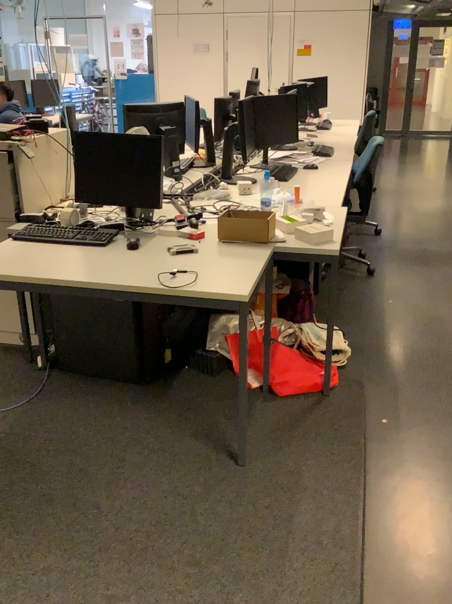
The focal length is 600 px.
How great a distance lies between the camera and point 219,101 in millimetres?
3653

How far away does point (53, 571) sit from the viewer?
188cm

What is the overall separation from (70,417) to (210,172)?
2.04m

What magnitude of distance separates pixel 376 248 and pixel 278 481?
307 centimetres

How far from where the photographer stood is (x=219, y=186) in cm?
376

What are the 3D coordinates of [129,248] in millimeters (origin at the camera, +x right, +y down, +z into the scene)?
(-417, -232, 2572)

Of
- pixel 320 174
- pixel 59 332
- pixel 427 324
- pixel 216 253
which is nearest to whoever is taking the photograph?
pixel 216 253

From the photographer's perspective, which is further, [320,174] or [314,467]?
[320,174]

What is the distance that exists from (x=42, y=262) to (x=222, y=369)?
1086 mm

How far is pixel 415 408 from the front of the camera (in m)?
2.75

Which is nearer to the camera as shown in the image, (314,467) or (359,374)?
(314,467)

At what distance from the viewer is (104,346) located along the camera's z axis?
9.62 feet

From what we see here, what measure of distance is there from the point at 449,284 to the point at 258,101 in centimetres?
189

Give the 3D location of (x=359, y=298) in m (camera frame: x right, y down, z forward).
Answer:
(0.88, -0.02, 3.95)

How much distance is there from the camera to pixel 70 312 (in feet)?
9.66

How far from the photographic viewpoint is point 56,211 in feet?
9.84

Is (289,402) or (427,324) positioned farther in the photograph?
(427,324)

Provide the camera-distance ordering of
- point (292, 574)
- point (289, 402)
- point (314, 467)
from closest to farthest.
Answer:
1. point (292, 574)
2. point (314, 467)
3. point (289, 402)

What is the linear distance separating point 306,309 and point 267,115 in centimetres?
196

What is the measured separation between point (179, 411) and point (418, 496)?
3.52ft

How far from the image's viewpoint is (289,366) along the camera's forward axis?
9.73 ft

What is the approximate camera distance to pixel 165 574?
6.14 feet

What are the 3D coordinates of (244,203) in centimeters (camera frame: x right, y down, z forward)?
(10, -55, 333)
